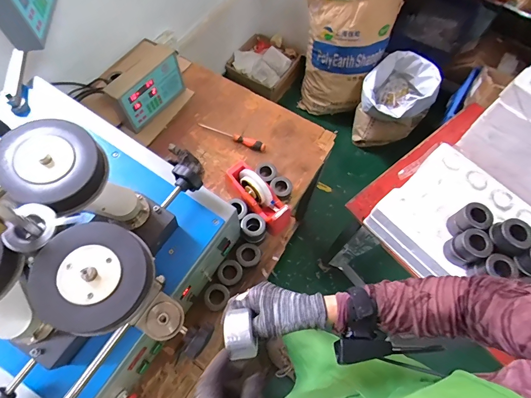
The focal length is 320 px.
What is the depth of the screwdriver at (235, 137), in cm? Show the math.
Edge pixels: (198, 125), (265, 147)
Actual size across the view ≈ 21.6 cm
Size in pixels = √((265 - 198)² + (147 - 125)²) = 71 px
Distance = focal length × actual size / size in pixels = 320 × 21.6 / 71 = 97.4 cm
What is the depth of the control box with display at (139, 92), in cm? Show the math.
Edge pixels: (117, 107), (176, 53)
Actual size across the view ≈ 24.1 cm
Size in pixels = √((176 - 117)² + (107 - 53)²) = 80 px
Distance = focal length × actual size / size in pixels = 320 × 24.1 / 80 = 96.4 cm
